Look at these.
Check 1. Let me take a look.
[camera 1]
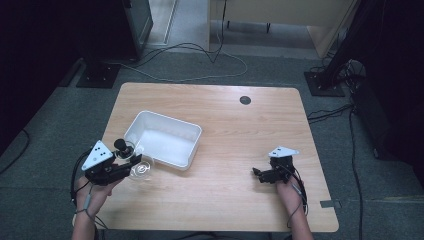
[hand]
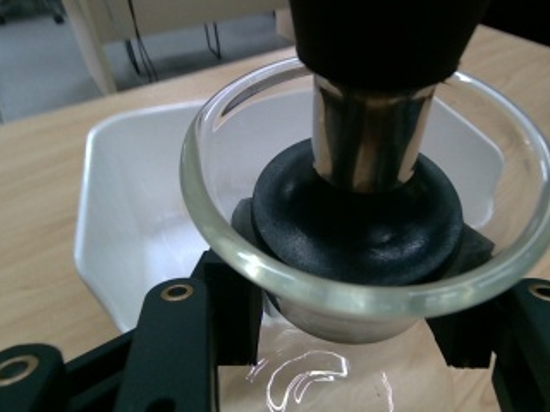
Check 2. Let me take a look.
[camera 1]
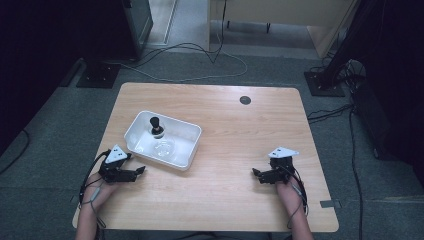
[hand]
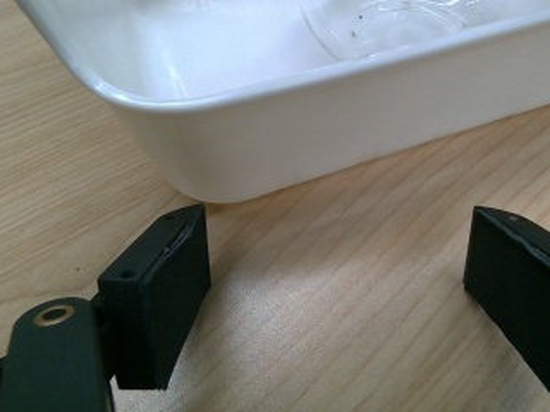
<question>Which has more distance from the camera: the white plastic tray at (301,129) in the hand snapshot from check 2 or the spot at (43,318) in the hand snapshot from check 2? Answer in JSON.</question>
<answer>{"estimate": "white plastic tray at (301,129) in the hand snapshot from check 2"}</answer>
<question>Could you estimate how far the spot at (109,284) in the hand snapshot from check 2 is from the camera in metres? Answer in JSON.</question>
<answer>{"estimate_m": 0.06}</answer>
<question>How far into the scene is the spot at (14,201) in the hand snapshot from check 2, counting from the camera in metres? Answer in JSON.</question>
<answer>{"estimate_m": 0.13}</answer>
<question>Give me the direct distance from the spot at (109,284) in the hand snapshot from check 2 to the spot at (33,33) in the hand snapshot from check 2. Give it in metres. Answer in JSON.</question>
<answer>{"estimate_m": 0.15}</answer>
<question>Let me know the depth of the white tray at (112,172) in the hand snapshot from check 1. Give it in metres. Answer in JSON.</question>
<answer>{"estimate_m": 0.25}</answer>
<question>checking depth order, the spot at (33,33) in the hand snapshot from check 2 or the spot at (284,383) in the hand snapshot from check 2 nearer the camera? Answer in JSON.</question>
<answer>{"estimate": "spot at (284,383) in the hand snapshot from check 2"}</answer>
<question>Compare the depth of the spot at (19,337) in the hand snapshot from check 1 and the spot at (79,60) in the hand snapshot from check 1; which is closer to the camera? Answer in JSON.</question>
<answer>{"estimate": "spot at (19,337) in the hand snapshot from check 1"}</answer>
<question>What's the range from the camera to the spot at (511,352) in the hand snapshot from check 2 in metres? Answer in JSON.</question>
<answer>{"estimate_m": 0.09}</answer>
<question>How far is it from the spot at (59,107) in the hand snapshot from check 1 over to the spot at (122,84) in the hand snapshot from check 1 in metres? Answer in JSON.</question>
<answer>{"estimate_m": 0.31}</answer>
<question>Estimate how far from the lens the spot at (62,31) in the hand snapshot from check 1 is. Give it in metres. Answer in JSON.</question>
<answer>{"estimate_m": 2.58}</answer>
